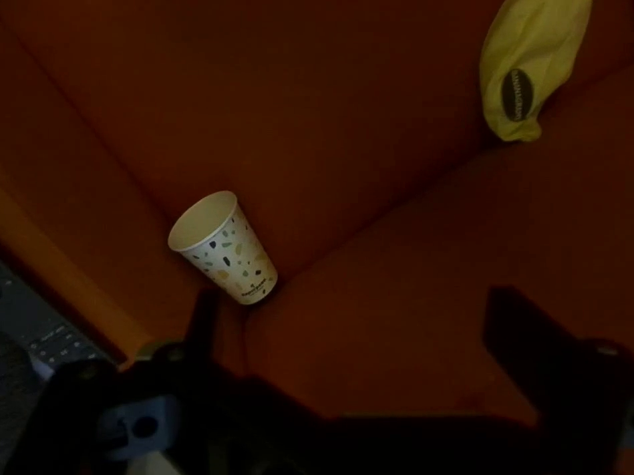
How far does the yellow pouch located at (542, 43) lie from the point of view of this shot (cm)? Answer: It's roughly 48 centimetres from the lens.
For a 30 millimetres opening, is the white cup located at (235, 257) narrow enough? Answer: No
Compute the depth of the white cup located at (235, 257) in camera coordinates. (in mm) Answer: The white cup located at (235, 257) sits about 515 millimetres away.
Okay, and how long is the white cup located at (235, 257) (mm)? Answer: I make the white cup located at (235, 257) about 130 millimetres.
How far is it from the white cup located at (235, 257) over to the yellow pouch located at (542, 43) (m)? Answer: Somewhere around 0.37 metres.
